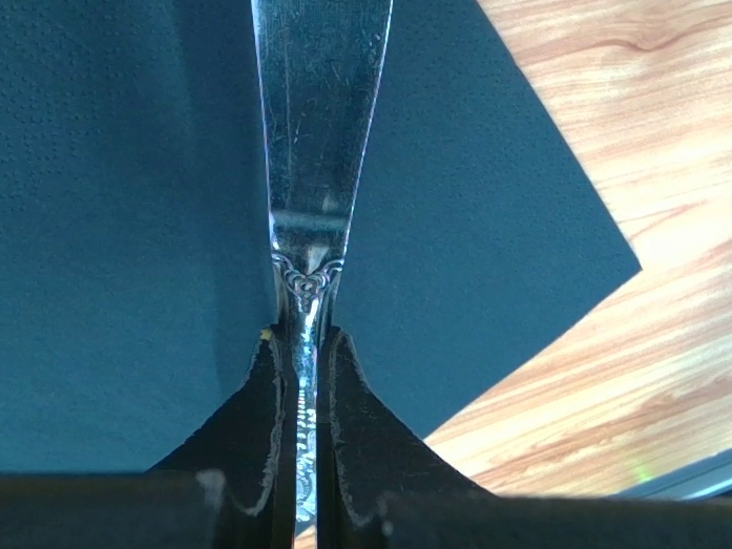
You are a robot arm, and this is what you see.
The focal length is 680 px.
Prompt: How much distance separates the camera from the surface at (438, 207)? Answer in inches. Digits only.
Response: 7.2

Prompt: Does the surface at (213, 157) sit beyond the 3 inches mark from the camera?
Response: Yes.

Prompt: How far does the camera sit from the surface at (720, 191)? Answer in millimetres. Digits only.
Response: 227

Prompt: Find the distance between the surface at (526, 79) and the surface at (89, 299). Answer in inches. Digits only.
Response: 4.7

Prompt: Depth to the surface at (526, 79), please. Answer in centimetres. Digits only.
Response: 16.8

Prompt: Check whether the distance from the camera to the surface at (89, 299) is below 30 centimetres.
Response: Yes.

